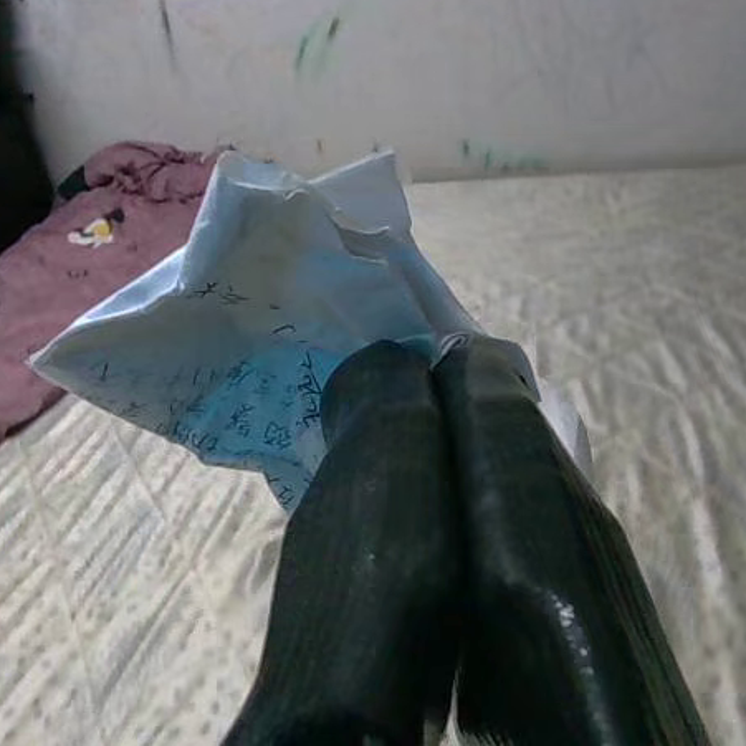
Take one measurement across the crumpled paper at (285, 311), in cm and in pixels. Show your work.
Real size ≈ 5.8 cm
Edge pixels: (166, 438), (401, 188)
Apparent size = √((401 - 166)² + (438 - 188)²) = 343 px
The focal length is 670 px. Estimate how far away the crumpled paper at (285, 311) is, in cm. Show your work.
Depth = focal length × real size / apparent size = 670 × 5.8 / 343 = 11.3 cm
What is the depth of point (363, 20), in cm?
121.2
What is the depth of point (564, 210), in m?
1.075
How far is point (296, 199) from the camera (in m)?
0.093
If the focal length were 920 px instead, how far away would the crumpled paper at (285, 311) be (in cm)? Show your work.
Depth = focal length × real size / apparent size = 920 × 5.8 / 343 = 15.6 cm
